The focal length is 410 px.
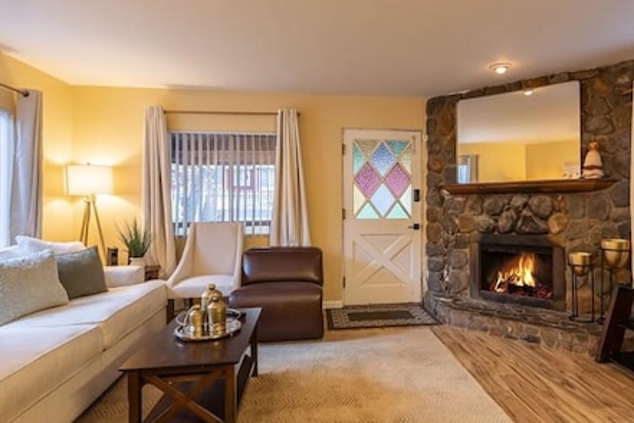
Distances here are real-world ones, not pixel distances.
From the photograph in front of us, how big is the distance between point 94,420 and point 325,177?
9.91 feet

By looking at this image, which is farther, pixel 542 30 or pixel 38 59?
pixel 38 59

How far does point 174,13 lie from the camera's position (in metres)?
2.71

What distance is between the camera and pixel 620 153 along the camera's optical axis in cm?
311

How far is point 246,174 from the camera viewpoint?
15.0 feet

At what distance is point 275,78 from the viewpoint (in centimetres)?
401

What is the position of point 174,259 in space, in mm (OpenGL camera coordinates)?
(-1444, -503, -4436)

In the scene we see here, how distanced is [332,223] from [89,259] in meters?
2.32

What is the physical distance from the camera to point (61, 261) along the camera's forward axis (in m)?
3.18

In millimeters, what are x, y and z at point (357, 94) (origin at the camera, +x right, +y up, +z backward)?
(470, 1303, -4516)

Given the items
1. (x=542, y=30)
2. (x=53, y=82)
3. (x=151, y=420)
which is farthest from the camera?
(x=53, y=82)

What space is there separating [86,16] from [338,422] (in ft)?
9.57

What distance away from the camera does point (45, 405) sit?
2.03 m

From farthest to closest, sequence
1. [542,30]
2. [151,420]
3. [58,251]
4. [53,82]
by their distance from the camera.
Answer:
[53,82] → [58,251] → [542,30] → [151,420]

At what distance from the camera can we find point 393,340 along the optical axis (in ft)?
11.3

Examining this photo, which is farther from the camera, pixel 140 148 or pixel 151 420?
pixel 140 148

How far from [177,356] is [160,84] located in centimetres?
317

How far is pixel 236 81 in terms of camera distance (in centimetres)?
414

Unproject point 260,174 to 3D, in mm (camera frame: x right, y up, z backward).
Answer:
(-583, 398, -4556)

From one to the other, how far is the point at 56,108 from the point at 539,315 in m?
4.90

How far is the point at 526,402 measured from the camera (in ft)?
7.45

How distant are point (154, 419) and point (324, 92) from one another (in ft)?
11.3

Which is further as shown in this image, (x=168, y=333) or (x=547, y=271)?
(x=547, y=271)
